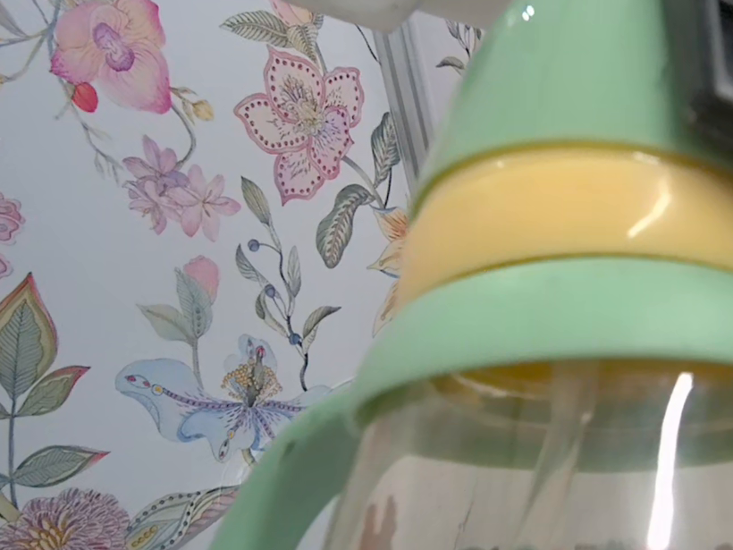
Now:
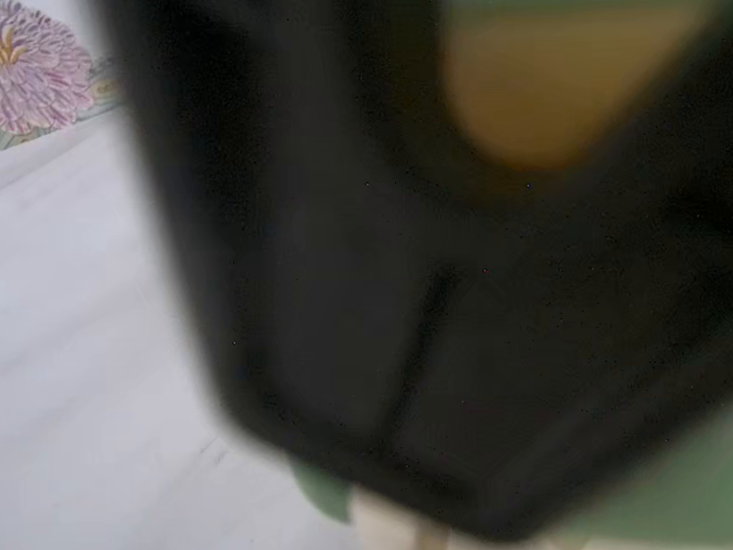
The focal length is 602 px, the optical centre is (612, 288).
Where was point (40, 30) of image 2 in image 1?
[90, 507]
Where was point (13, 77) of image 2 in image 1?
out of view
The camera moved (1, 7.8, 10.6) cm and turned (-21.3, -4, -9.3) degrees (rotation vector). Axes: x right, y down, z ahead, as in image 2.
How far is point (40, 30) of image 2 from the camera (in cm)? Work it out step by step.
Same point in image 1: (90, 507)
Lens distortion: small, but non-square pixels can throw off triangulation
Estimated depth ≈ 42.1 cm
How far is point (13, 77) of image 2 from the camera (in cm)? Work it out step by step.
Same point in image 1: out of view, so can't triangulate
Estimated depth ≈ 41.3 cm
